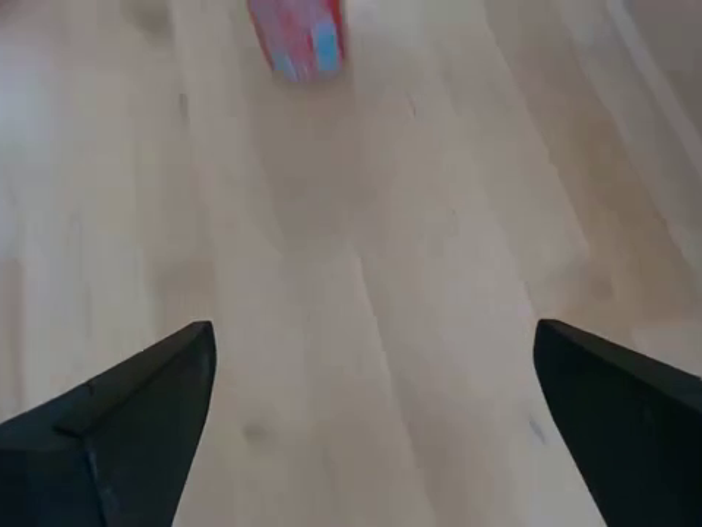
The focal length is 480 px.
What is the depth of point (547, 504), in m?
0.254
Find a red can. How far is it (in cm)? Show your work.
Location: (299, 24)
Edge pixels: (259, 40), (344, 40)
Size in pixels = 344 − 259 = 85 px
Real size ≈ 5.9 cm
Distance = focal length × real size / size in pixels = 480 × 5.9 / 85 = 33.3 cm
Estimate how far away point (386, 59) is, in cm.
35.5
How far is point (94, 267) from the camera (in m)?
0.335
